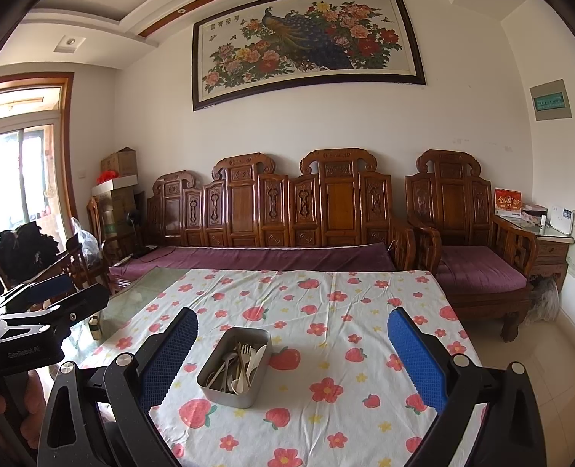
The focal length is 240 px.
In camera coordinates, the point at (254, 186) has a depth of 1.7m.
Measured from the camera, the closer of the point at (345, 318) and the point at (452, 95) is the point at (345, 318).
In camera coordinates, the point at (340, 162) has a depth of 1.5m.
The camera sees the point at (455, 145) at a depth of 1.3m.
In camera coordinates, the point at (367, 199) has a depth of 1.5m.
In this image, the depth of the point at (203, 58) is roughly 1.5m.
